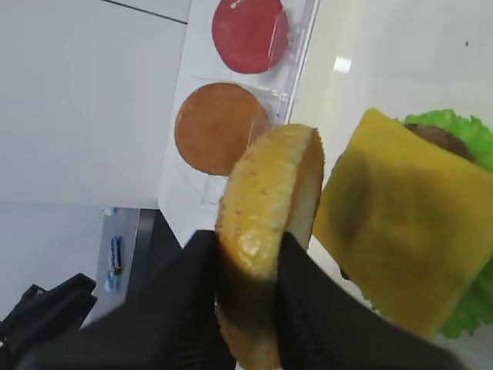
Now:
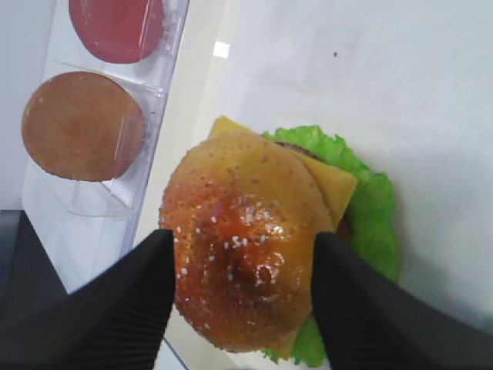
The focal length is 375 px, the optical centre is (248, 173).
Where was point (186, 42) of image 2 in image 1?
[312, 48]
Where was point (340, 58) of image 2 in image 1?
[472, 46]
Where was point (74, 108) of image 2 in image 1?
[214, 113]
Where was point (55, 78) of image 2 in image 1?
[200, 88]
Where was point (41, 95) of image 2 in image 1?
[189, 103]
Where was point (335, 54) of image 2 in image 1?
[467, 42]
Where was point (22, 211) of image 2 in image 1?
[158, 210]
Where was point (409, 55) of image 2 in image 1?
out of view
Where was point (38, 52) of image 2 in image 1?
[173, 73]
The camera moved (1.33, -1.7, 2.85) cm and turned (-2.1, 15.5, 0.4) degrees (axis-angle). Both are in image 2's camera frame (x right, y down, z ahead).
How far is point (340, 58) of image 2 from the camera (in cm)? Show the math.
In image 1: (472, 46)
Lens distortion: small
Without the rotation = (472, 46) rotated by (2.1, -15.5, -0.4) degrees = (352, 44)
Shift in y = 44 - 58 = -14 px
Pixels from centre = 44 - 173 = -129 px
Depth = (focal length · move down - pixels from centre · move ahead) / shift = (375 · (-1.7) - (-129) · 2.85) / (-14) = (-637.5 - (-367.65)) / (-14) = -269.85 / (-14) = 19.3 cm
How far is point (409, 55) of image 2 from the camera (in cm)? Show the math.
In image 1: out of view, so can't triangulate
Depth by eye ≈ 17.0 cm
